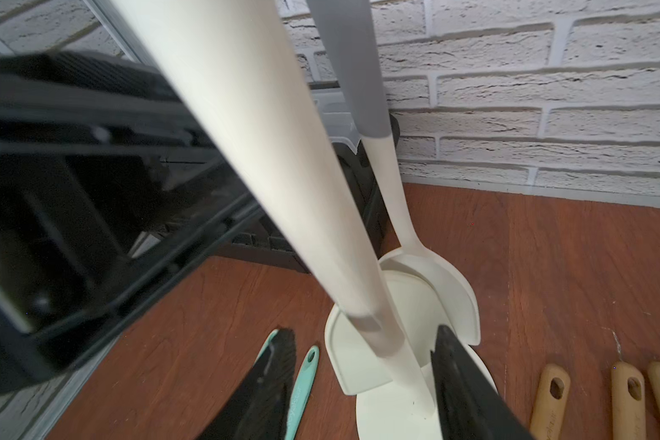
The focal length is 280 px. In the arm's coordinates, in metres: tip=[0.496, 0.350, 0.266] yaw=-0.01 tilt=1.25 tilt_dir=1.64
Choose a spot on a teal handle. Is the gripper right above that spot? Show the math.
Teal handle: at (301, 390)
Where the gripper would land: (426, 436)
Offset right in the picture ≈ -0.128 m
Offset up in the picture ≈ 0.036 m
Picture right, in the arm's axes = (cos(yaw), sin(yaw)) = (cos(-0.01), sin(-0.01)) = (1.000, -0.010)
Picture up, in the arm's axes = (-sin(yaw), cos(yaw)) = (0.010, 1.000)
Move = offset right * picture right + offset up * picture up = -0.128 * (1.000, -0.010) + 0.036 * (0.010, 1.000) = (-0.128, 0.037) m
New position = tip + move = (0.496, 0.350) + (-0.128, 0.037) = (0.368, 0.387) m
Length of the move = sqrt((-0.128)^2 + 0.037^2) = 0.133 m
Lined up (within 0.02 m)? 0.133 >= 0.02, so no
